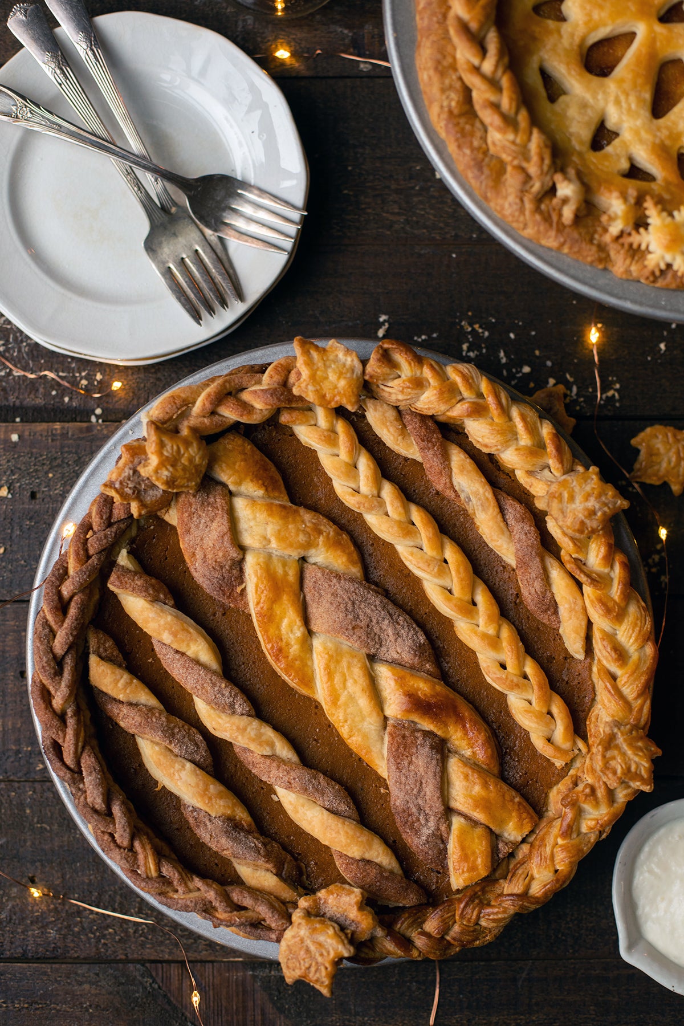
Question: What gripper opening do I need for the twisted dough strip at pixel (342, 666), in centimeters?
Answer: Approximately 5.4 centimeters

Question: The decorated pumpkin pie at pixel (345, 656): how wide, in centimeters?
Answer: Approximately 26.5 centimeters

Question: The length of the twisted dough strip at pixel (342, 666) is what, in centimeters?
Answer: Approximately 21.0 centimeters

Question: Camera-to-decorated pumpkin pie at pixel (345, 656) range, in centimeters?
Answer: Approximately 42.2 centimeters

Question: Distance of the twisted dough strip at pixel (342, 666) from the lens, in centimeters?
Answer: Approximately 42.2 centimeters

Question: I'd like to know the distance between the decorated pumpkin pie at pixel (345, 656) and the twisted dough strip at pixel (342, 666). Report lengths in centimeters.
Answer: Approximately 0.4 centimeters

